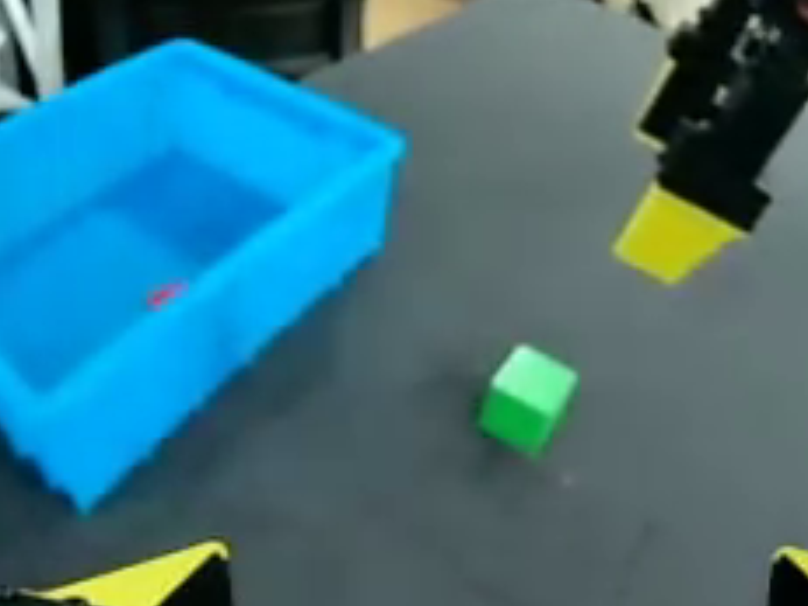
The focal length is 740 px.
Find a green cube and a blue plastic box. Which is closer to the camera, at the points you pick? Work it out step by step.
Green cube: pixel (526, 401), depth ~ 31.2 cm
Blue plastic box: pixel (106, 250), depth ~ 35.2 cm
Depths: 31.2 < 35.2
Answer: green cube
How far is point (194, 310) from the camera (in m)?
0.256
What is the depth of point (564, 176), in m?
0.513
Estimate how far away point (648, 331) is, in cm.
40.9
